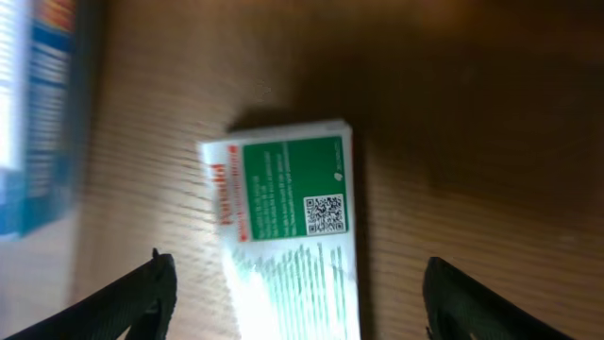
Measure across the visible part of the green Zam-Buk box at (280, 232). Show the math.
Actual size ≈ 4.7 cm
Opposite edges: (220, 235), (354, 229)
Apparent size = sqrt((354 - 220)^2 + (235 - 229)^2) = 134 px
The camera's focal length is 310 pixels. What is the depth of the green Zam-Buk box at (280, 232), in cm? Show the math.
Depth = focal length * actual size / apparent size = 310 * 4.7 / 134 = 10.9 cm
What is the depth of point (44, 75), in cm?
10.8
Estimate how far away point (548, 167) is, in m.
0.118
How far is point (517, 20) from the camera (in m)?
0.107
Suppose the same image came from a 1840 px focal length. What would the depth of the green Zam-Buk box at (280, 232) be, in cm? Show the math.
Depth = focal length * actual size / apparent size = 1840 * 4.7 / 134 = 64.5 cm
